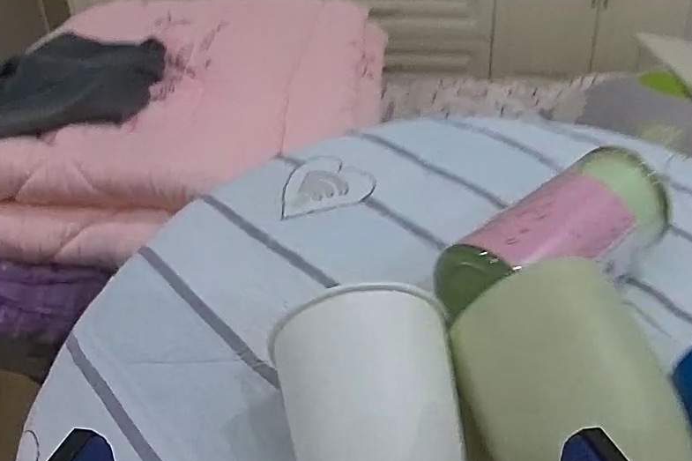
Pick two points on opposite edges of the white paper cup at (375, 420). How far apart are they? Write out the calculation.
Actual size ≈ 5.9 cm
Edges: (290, 434), (458, 408)
Size in pixels = √((458 − 290)² + (434 − 408)²) = 170 px
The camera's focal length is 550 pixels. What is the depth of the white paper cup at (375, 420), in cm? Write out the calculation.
Distance from the camera = focal length × actual size ÷ size in pixels = 550 × 5.9 ÷ 170 = 19.1 cm
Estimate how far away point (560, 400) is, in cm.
16.7
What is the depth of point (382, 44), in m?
1.40
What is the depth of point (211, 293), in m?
0.29
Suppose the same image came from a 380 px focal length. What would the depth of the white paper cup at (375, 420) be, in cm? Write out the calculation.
Distance from the camera = focal length × actual size ÷ size in pixels = 380 × 5.9 ÷ 170 = 13.2 cm
